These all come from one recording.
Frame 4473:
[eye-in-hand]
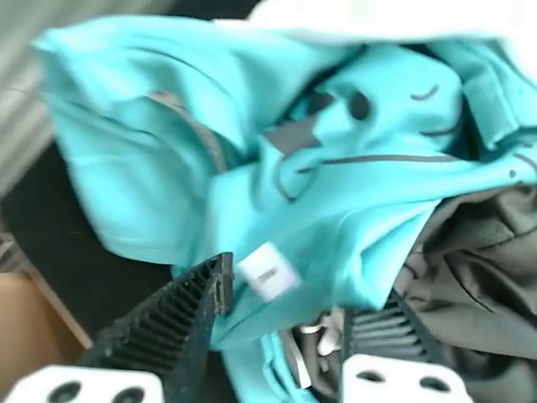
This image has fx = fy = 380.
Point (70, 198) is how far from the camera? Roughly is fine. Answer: 25 cm.
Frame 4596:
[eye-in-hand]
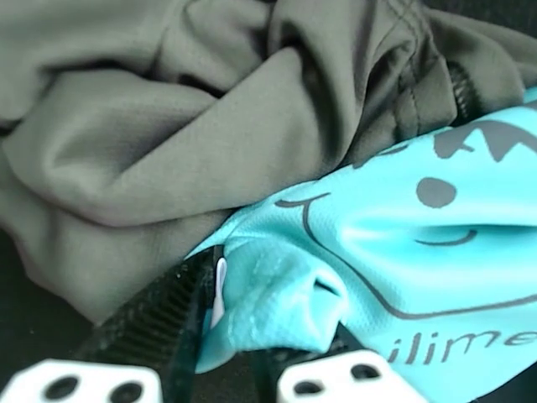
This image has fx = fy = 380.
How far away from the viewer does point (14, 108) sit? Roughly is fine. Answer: 12 cm.
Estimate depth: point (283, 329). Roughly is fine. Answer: 9 cm.
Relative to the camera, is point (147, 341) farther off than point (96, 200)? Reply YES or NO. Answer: NO.
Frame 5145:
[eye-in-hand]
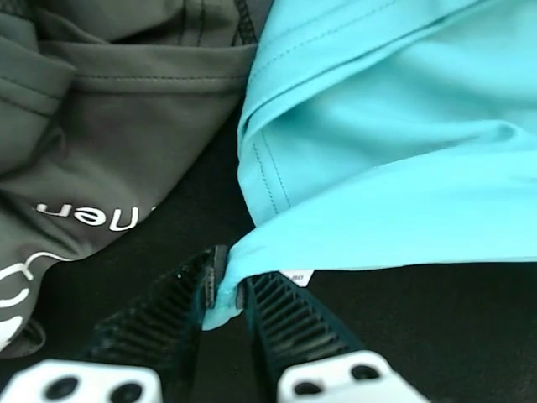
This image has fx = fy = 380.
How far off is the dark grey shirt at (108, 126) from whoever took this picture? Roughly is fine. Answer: 13 cm.
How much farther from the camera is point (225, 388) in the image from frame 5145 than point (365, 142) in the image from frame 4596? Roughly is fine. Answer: 8 cm.
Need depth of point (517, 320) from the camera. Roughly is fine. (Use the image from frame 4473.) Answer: 15 cm.
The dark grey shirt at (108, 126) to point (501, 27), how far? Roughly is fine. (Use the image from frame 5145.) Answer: 14 cm.
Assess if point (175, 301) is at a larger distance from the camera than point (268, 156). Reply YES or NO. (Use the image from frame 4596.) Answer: NO.
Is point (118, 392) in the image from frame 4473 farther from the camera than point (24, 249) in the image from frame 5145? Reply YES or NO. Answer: NO.
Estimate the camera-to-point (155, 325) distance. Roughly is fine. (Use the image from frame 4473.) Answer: 9 cm.
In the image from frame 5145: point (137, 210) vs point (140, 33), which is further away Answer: Point (137, 210).
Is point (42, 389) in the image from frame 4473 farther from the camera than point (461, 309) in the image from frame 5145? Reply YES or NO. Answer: NO.
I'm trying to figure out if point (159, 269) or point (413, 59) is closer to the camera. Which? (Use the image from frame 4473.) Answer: Point (413, 59).
